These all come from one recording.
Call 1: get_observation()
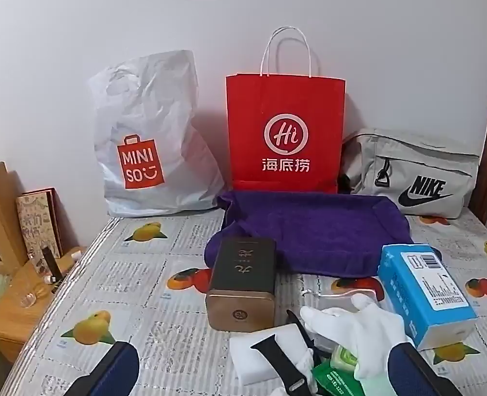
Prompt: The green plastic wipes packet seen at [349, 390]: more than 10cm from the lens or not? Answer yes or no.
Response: Yes.

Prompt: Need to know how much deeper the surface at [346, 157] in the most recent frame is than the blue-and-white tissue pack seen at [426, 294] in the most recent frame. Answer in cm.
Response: Approx. 35.0cm.

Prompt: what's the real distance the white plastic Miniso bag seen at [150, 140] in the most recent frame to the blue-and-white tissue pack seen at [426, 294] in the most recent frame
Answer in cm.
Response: Approx. 49.6cm.

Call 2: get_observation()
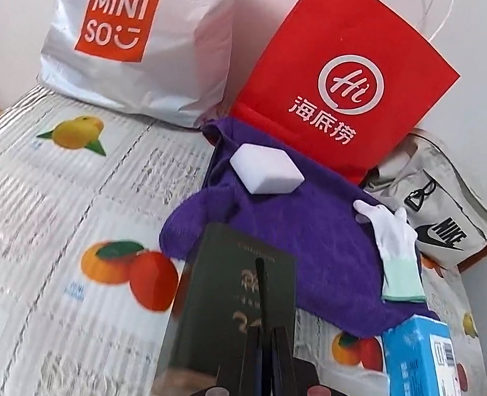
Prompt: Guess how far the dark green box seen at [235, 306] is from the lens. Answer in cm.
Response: Approx. 17.5cm.

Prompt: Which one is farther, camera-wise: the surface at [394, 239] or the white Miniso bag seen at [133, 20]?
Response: The surface at [394, 239].

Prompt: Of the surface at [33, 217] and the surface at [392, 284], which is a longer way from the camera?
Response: The surface at [392, 284].

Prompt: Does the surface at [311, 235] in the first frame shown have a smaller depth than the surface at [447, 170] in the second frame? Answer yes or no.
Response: No.

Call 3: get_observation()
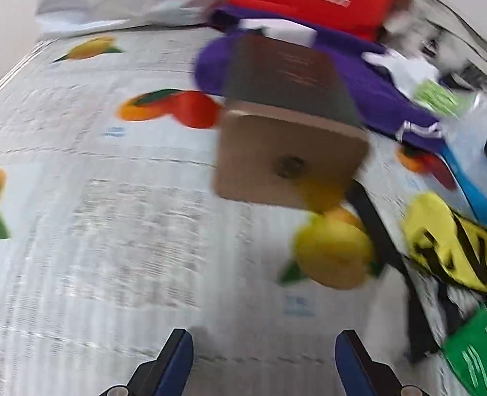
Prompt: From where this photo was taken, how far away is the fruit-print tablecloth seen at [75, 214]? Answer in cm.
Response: Approx. 15.3cm.

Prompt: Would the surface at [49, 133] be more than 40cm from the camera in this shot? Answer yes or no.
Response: No.

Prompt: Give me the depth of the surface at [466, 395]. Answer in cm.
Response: Approx. 11.7cm.

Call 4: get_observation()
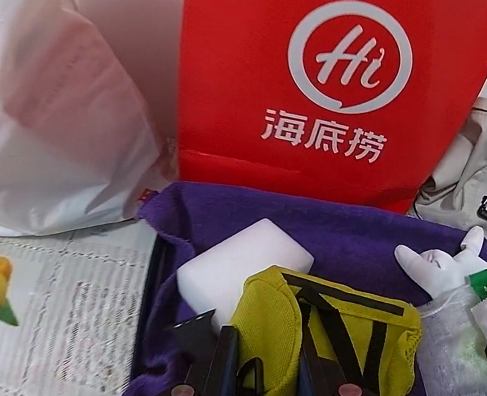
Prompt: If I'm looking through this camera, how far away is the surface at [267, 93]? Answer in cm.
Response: Approx. 20.2cm.

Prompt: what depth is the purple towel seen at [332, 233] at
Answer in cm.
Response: Approx. 25.4cm.

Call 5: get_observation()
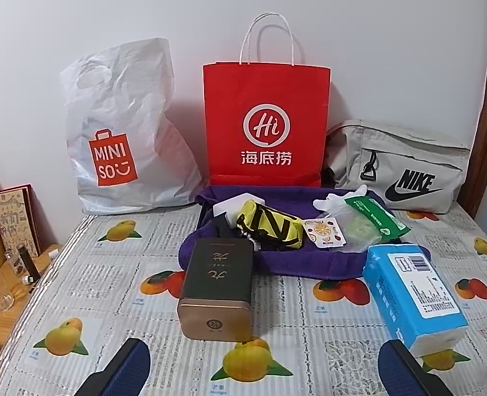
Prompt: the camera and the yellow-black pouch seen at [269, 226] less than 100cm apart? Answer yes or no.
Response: Yes.

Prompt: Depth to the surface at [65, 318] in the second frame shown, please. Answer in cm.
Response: Approx. 17.2cm.

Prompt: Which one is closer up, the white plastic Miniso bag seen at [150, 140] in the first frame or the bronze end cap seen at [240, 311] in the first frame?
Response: The bronze end cap.

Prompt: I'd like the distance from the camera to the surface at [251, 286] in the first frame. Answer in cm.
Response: Approx. 33.3cm.

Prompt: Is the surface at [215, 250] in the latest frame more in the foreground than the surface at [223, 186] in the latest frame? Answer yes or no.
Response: Yes.

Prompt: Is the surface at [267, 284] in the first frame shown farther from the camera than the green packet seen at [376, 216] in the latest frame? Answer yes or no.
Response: No.

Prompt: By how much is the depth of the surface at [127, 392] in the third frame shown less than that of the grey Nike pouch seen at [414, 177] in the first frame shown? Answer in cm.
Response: 50.6cm.

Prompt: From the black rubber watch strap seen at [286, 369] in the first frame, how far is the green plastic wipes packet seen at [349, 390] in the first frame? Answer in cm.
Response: Approx. 7.0cm.

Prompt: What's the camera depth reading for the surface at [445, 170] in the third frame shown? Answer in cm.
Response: Approx. 26.9cm.

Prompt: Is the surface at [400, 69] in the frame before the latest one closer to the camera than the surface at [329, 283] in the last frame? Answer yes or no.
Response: Yes.

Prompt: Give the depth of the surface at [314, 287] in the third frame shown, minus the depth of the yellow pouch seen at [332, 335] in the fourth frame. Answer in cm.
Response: 3.0cm.

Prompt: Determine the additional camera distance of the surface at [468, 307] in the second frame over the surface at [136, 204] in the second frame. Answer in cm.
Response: Approx. 21.9cm.

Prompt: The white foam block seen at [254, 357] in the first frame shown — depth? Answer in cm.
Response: Approx. 27.3cm.

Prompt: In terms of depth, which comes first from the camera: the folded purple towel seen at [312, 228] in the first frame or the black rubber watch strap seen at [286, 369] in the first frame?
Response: The black rubber watch strap.

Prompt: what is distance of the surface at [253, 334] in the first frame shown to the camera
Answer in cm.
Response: Approx. 29.8cm.

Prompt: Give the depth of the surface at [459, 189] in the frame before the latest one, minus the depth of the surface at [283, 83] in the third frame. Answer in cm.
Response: 10.2cm.

